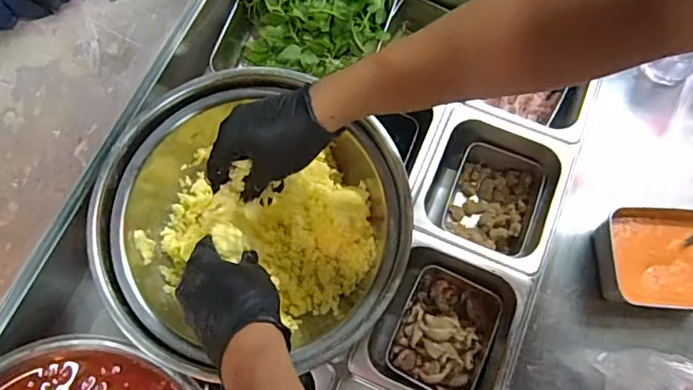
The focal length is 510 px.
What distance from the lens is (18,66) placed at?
152.0 centimetres

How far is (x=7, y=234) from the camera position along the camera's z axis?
4.515ft

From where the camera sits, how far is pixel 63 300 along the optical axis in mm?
690

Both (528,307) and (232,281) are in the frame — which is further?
(528,307)

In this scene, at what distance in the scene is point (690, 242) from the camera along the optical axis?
578 mm

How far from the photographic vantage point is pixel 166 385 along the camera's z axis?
47.5 cm

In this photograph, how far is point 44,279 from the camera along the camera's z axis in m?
0.686

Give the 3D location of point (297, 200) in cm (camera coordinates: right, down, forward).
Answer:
(-5.2, 0.6, 54.0)

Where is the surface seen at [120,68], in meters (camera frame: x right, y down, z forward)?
(-0.700, -0.390, 1.543)

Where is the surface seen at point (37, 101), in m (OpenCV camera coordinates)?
(-0.928, -0.280, 1.489)

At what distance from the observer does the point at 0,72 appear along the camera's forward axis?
1498 millimetres

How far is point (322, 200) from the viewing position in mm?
545

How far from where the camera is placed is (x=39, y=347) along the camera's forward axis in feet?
1.528

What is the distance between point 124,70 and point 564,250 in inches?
55.14

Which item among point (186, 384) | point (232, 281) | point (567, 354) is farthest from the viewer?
point (567, 354)

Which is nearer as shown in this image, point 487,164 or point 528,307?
point 528,307

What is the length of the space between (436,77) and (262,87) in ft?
0.716

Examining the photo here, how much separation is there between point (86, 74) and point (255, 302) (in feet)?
4.682

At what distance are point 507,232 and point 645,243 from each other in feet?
0.502

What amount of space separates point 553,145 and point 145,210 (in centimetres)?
50.1

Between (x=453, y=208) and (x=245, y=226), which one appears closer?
(x=245, y=226)

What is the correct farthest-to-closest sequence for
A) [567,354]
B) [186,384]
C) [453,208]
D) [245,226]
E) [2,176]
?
1. [2,176]
2. [453,208]
3. [567,354]
4. [245,226]
5. [186,384]

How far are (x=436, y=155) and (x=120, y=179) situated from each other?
1.178 ft
